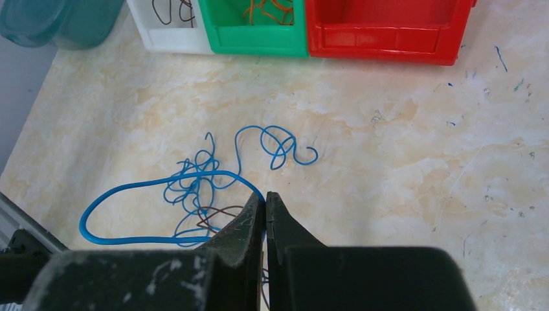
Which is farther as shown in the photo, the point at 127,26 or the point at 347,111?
the point at 127,26

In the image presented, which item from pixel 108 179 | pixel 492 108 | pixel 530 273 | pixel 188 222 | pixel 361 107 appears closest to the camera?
pixel 530 273

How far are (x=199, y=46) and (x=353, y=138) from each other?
0.208 metres

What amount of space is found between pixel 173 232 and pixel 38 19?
543 millimetres

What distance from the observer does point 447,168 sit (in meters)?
0.215

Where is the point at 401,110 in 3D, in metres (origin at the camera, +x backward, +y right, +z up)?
(-0.242, 0.110, 0.041)

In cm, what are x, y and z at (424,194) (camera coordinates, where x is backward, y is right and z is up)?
(-21.8, 11.7, -2.9)

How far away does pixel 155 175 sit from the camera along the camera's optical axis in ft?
1.162

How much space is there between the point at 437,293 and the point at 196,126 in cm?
33.6

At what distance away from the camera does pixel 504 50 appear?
218 millimetres

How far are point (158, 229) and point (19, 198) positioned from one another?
1.159ft

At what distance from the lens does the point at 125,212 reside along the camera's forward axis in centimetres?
36.1

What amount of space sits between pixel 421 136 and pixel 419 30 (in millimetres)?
81

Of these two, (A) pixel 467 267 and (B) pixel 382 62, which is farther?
(B) pixel 382 62

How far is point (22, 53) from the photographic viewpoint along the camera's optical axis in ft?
1.830

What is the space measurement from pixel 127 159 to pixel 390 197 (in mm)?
339

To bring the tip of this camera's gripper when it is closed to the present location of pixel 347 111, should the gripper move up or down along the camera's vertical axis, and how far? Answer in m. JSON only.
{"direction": "up", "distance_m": 0.063}

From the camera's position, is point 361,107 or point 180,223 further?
point 180,223

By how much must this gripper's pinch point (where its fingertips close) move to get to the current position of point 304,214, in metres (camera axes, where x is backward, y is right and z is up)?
(-0.107, 0.031, -0.031)

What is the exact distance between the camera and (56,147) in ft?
1.571

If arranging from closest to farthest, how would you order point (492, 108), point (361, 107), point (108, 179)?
point (492, 108), point (361, 107), point (108, 179)

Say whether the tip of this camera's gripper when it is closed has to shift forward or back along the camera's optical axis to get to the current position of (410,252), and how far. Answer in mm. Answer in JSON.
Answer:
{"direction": "back", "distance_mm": 115}

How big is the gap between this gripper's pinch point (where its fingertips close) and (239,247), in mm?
73

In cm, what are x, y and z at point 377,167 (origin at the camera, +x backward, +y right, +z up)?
(-23.8, 8.7, -0.9)

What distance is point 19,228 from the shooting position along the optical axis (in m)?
0.465

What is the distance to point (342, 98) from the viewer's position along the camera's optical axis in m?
0.268

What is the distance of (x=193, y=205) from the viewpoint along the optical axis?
1.034ft
